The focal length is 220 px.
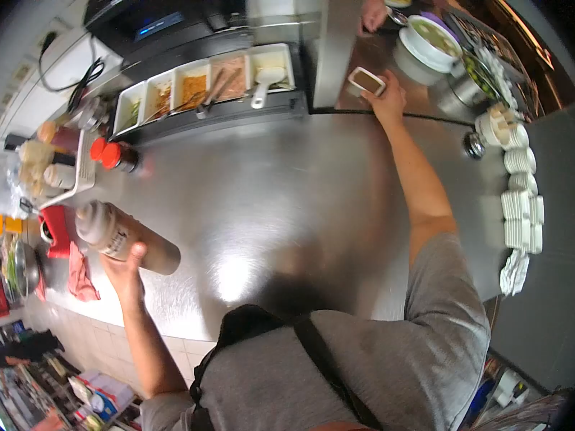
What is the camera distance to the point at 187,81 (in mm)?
430

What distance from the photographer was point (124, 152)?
459 mm

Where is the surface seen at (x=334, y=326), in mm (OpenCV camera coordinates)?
(64, 145, 261)

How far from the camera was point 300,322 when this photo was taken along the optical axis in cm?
29.6

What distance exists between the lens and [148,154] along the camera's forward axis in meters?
0.46

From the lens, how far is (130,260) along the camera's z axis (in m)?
0.24

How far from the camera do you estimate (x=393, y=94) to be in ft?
1.22

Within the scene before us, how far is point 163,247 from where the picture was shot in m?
0.34

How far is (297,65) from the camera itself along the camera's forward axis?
391 mm

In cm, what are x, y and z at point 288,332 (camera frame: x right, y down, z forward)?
(0.3, 16.2, 27.9)

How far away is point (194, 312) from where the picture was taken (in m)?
0.45

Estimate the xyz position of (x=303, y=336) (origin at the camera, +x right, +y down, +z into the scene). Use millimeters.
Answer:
(23, 158, 258)
